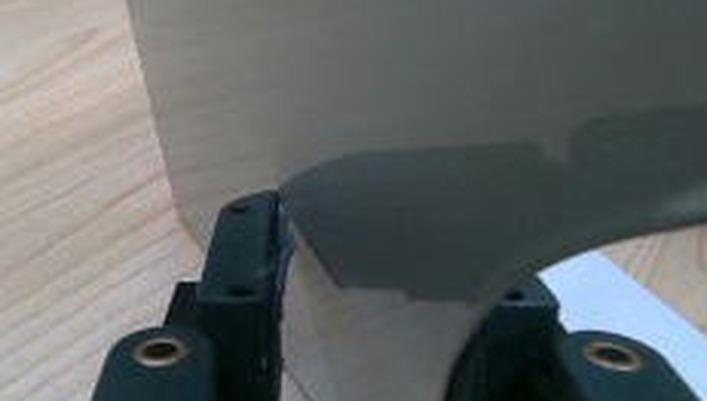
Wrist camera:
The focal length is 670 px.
* **the upright metal plate @ (491, 44) depth estimate:** 6.1 cm
* **the surface at (212, 81) depth estimate:** 11.6 cm
* **the surface at (203, 304) depth estimate:** 7.5 cm
* **the surface at (74, 368) depth estimate:** 14.9 cm
* **the surface at (258, 310) depth estimate:** 7.6 cm
